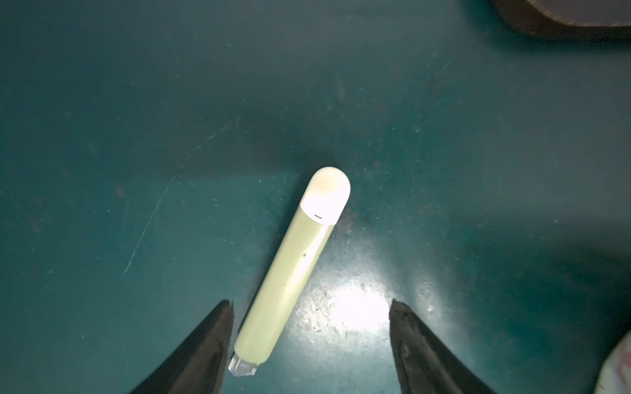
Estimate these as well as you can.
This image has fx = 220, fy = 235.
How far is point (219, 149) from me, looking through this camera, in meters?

approximately 0.152 meters

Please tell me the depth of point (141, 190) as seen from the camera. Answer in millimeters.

approximately 154 millimeters

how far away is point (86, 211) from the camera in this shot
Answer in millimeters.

approximately 154 millimeters

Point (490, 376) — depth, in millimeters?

approximately 184 millimeters

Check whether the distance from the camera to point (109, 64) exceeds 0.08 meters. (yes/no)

yes

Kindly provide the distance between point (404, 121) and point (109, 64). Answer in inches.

approximately 7.9 inches

